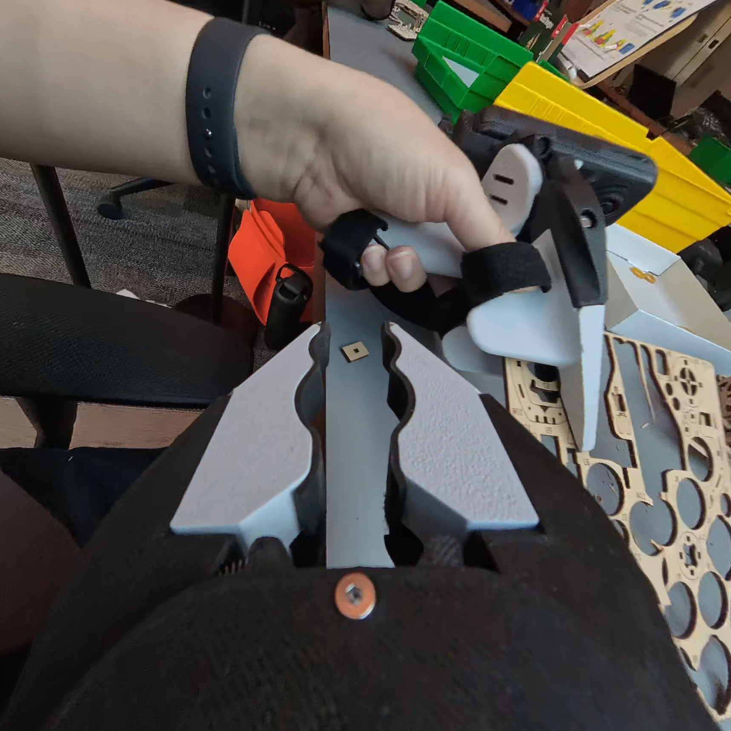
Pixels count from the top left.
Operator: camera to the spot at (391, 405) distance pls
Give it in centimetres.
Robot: 11.1 centimetres
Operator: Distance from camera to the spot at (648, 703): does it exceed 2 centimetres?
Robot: yep
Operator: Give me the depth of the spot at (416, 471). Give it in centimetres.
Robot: 7.4 centimetres
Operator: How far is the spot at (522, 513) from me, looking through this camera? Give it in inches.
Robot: 2.6 inches
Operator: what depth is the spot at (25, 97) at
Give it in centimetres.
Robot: 14.3 centimetres
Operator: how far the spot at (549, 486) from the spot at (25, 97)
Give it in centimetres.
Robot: 24.3 centimetres
